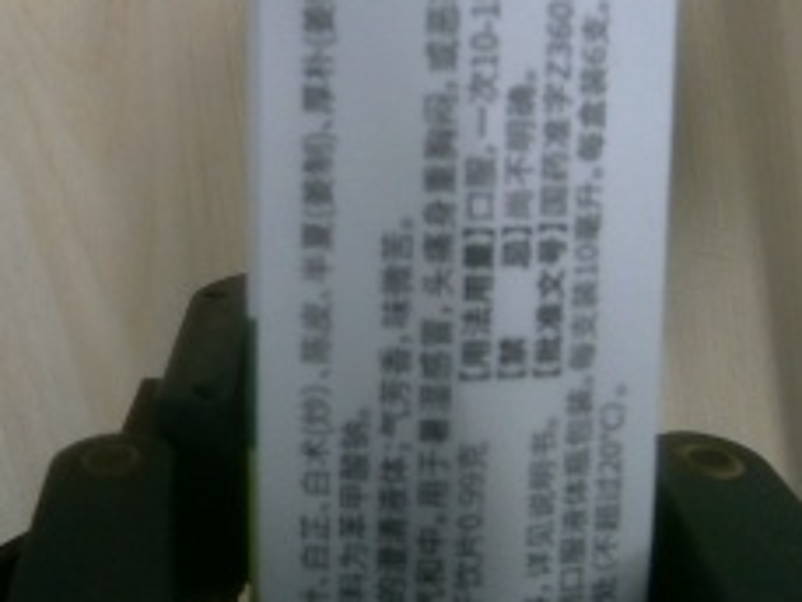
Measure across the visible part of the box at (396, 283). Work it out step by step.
Actual span: about 3.3 cm
Endpoints: (250, 283), (663, 283)
Span in the image = 663 - 250 = 413 px
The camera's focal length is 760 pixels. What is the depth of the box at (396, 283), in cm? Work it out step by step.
Distance from the camera = focal length * actual span / span in the image = 760 * 3.3 / 413 = 6.1 cm
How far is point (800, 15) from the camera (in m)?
0.143
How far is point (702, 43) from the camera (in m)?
0.143
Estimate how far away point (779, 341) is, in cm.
15.1
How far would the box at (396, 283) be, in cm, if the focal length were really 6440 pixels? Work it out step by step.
Distance from the camera = focal length * actual span / span in the image = 6440 * 3.3 / 413 = 51.5 cm
